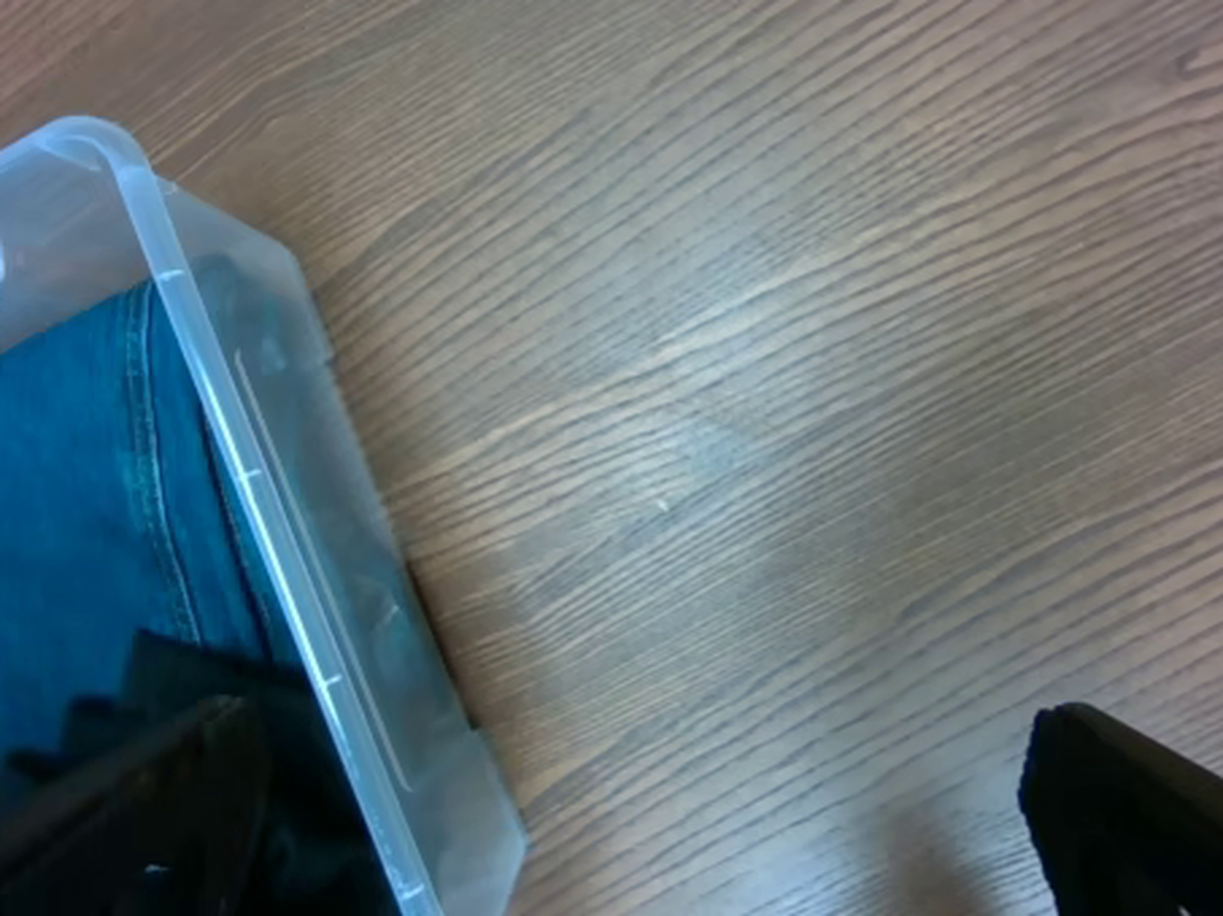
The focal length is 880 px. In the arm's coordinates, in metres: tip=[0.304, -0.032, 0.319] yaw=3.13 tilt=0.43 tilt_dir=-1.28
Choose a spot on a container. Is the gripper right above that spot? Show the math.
Container: pixel (52, 225)
Spot straight below the gripper: (738, 483)
Offset right in the picture ≈ -0.281 m
Offset up in the picture ≈ 0.111 m
Picture right, in the arm's axes = (cos(yaw), sin(yaw)) = (cos(3.13), sin(3.13)) = (-1.000, 0.012)
Picture up, in the arm's axes = (-sin(yaw), cos(yaw)) = (-0.012, -1.000)
Move = offset right * picture right + offset up * picture up = -0.281 * (-1.000, 0.012) + 0.111 * (-0.012, -1.000) = (0.280, -0.114) m
Goal = tip + move = (0.304, -0.032) + (0.280, -0.114) = (0.584, -0.146) m
Length of the move = sqrt(0.280^2 + (-0.114)^2) = 0.302 m
Lined up (within 0.02 m)? 0.302 >= 0.02, so no
